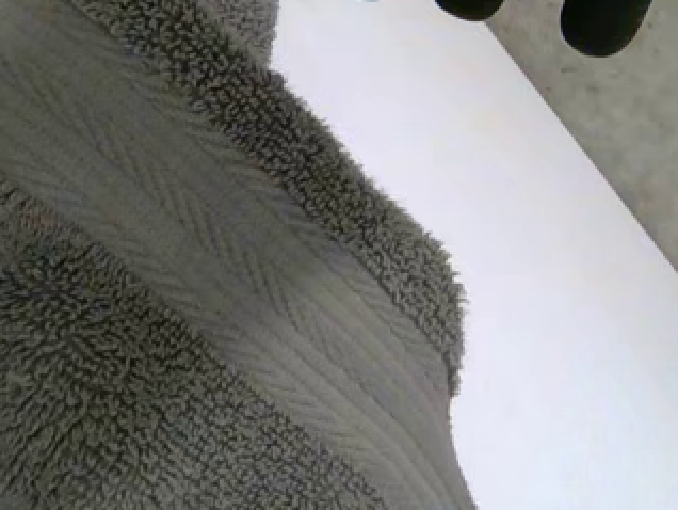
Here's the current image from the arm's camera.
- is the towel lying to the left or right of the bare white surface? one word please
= left
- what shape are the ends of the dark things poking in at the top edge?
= they have rounded ends.
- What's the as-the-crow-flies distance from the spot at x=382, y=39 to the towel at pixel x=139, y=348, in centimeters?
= 35.4
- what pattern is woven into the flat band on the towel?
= it has a herringbone-like pattern of slanted ridges.
